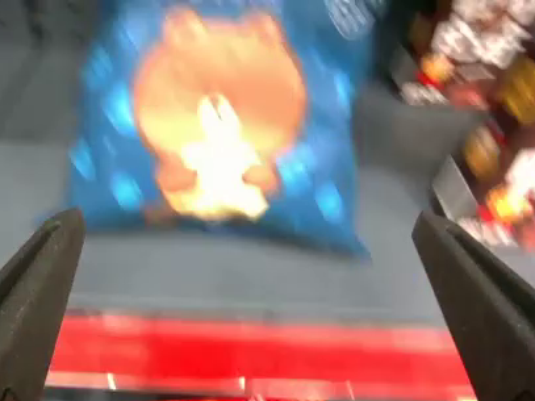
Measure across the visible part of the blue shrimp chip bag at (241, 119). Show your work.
Real size ≈ 14.2 cm
Edges: (80, 109), (349, 126)
Size in the image = sqrt((349 - 80)^2 + (126 - 109)^2) = 270 px
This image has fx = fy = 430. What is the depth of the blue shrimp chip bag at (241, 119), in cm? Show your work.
Depth = focal length * real size / size in the image = 430 * 14.2 / 270 = 22.6 cm
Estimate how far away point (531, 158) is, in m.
0.24
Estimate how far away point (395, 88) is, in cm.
42.4
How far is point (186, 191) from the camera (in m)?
0.22
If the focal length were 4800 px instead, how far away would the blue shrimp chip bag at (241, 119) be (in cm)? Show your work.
Depth = focal length * real size / size in the image = 4800 * 14.2 / 270 = 252.4 cm
